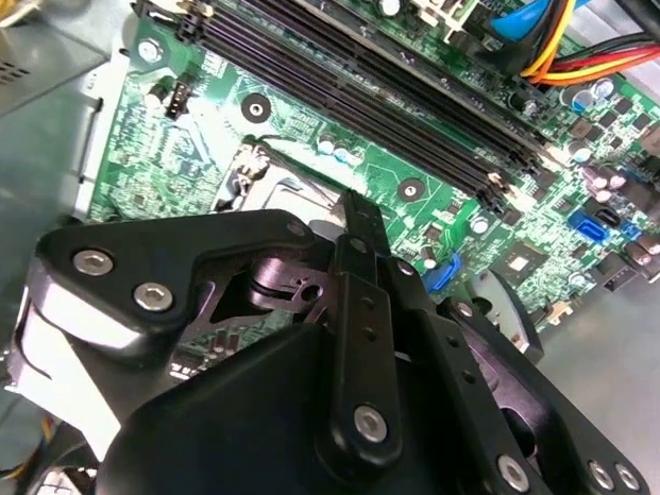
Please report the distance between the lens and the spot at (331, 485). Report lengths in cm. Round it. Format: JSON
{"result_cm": 6}
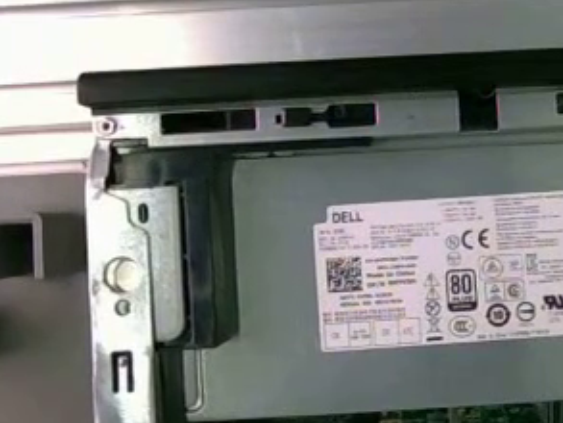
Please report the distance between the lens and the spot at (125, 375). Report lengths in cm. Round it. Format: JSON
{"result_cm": 22}
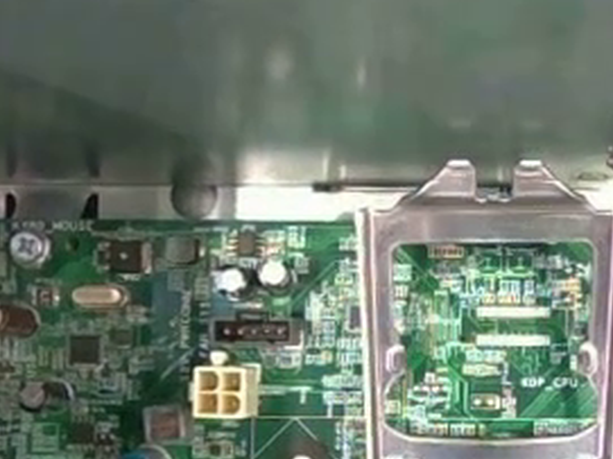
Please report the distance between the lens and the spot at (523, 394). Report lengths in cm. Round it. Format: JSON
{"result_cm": 17}
